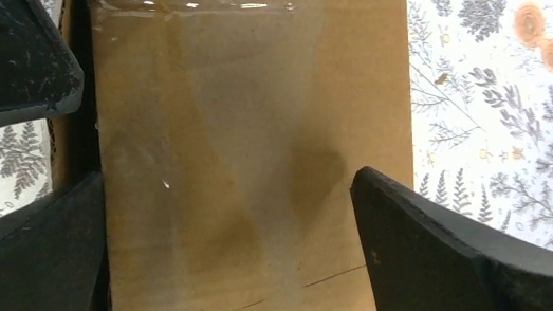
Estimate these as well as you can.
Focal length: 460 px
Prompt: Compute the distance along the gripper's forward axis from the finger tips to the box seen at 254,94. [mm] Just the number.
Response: 20

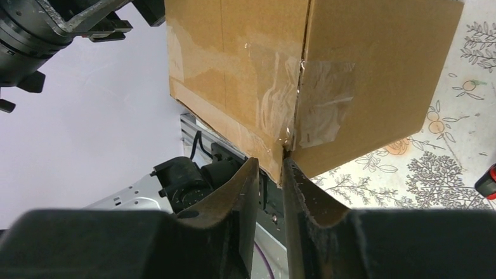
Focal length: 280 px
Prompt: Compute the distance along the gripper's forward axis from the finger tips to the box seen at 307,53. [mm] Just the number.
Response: 27

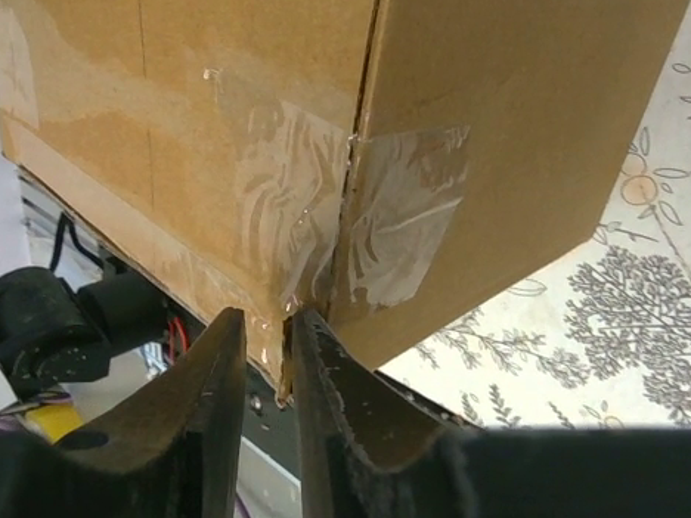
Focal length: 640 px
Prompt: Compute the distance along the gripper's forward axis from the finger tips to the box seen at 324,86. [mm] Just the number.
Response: 25

